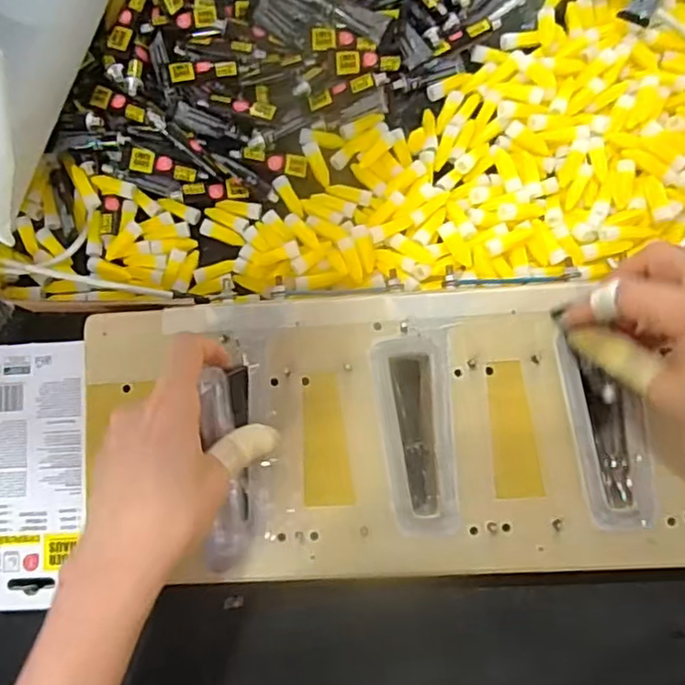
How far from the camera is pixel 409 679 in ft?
1.31

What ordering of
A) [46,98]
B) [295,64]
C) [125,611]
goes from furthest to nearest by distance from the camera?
[295,64] > [46,98] > [125,611]

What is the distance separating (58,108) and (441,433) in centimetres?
32.0

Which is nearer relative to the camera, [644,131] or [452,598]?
[452,598]

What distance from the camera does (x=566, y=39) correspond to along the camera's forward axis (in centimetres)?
44.8

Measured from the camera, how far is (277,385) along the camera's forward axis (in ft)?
1.25

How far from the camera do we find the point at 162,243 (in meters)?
0.41

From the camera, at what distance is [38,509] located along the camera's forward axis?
36.8 centimetres

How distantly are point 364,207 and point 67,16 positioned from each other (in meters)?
0.23

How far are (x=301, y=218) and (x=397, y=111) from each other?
4.09 inches

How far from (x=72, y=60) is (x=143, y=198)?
0.328ft

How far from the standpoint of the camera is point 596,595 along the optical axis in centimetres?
41.1

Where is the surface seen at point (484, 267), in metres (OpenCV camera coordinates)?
(0.088, -0.049, 0.419)

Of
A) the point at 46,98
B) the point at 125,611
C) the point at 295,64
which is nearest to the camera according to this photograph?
the point at 125,611

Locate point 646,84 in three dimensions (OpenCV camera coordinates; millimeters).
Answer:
(197, -171, 443)

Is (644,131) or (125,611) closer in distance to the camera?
(125,611)

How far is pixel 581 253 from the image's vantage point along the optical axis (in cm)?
42.6

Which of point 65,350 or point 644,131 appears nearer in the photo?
point 65,350

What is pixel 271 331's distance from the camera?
384 millimetres

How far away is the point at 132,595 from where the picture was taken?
10.64 inches

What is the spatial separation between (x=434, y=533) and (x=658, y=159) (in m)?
0.28

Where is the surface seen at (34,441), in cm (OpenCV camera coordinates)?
(-19.3, 6.2, 37.2)

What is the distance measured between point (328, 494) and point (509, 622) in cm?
13.4
